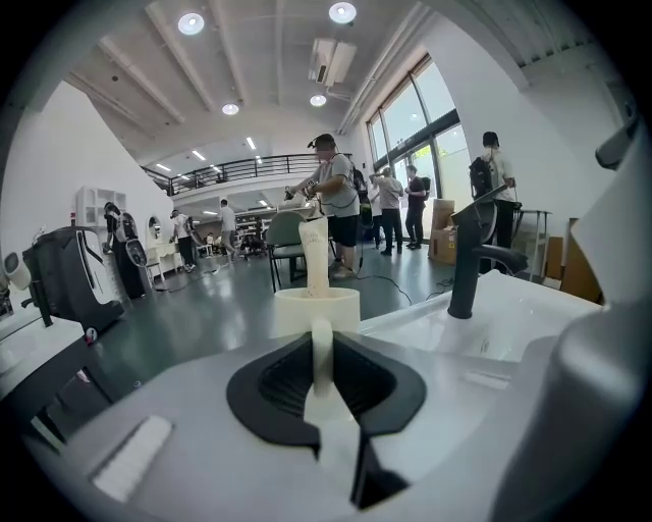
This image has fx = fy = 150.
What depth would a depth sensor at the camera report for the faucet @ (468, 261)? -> Somewhere near 0.19 m.
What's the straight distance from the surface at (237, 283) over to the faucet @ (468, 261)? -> About 2.38 m.
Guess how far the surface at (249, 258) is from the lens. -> Approximately 4.15 m.
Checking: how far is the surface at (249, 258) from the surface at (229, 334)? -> Approximately 3.57 m.
